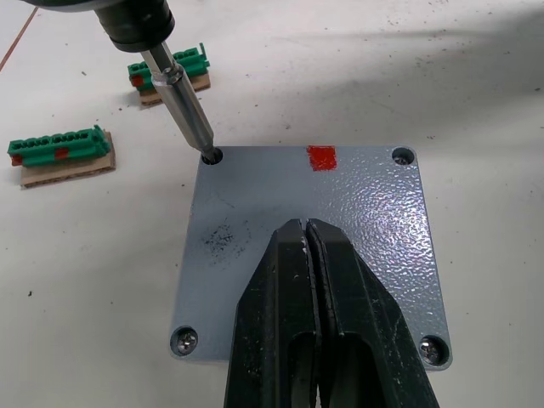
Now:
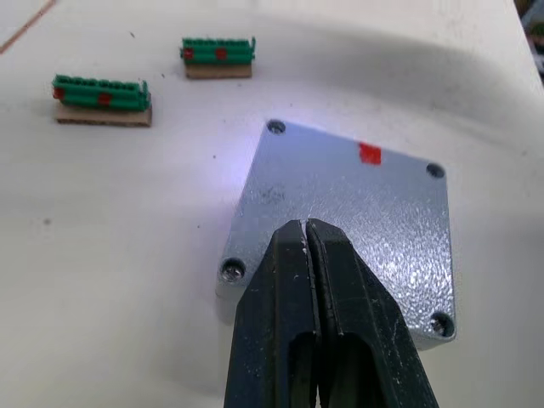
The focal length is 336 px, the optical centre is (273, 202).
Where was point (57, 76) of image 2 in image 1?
[11, 143]
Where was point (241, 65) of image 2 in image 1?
[197, 76]
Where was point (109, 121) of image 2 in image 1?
[72, 174]
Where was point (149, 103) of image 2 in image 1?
[108, 144]
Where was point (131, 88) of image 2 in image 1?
[85, 136]
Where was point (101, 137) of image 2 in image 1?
[69, 192]
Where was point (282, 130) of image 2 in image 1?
[219, 159]
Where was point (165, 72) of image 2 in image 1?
[122, 105]
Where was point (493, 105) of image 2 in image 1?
[488, 45]
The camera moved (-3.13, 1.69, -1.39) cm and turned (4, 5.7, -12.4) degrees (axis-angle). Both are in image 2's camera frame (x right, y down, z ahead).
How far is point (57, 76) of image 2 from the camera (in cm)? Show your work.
Match in image 1: (11, 143)
Lens distortion: too large to triangulate
Depth ≈ 17.7 cm
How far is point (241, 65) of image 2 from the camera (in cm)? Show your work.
Match in image 1: (197, 76)
Lens distortion: small
Corrected for the turn = (197, 76) rotated by (-4, -5.7, 12.4) degrees = (190, 83)
Disparity in x = 190 − 241 = -51 px
Pixels from centre = 190 − 273 = -83 px
Depth = (focal length × move right − pixels from centre × move ahead) ÷ disparity = (336 × (-3.13) − (-83) × (-1.39)) ÷ (-51) = (-1051.68 − 115.37) ÷ (-51) = -1167.05 ÷ (-51) = 22.9 cm
